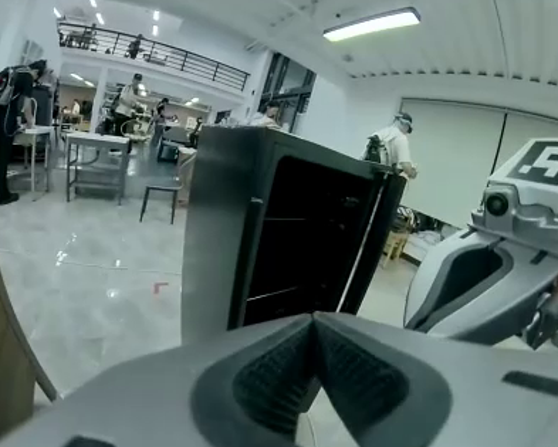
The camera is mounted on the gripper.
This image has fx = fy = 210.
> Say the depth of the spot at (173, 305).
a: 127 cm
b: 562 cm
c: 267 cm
a
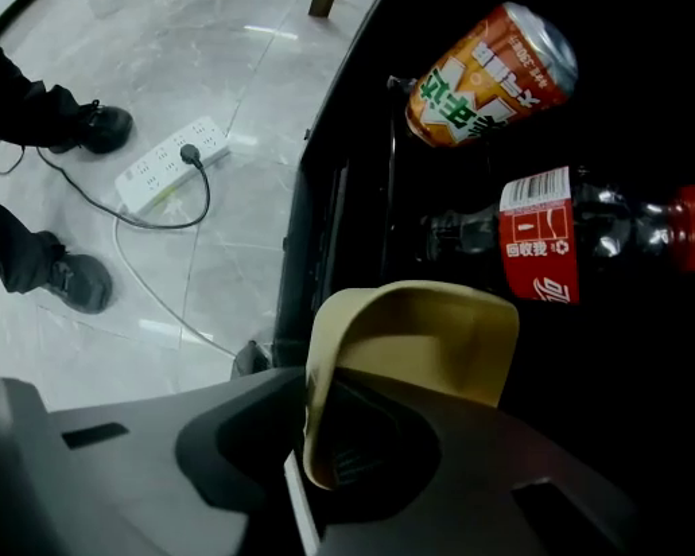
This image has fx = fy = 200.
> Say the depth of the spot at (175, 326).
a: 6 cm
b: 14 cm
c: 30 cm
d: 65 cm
c
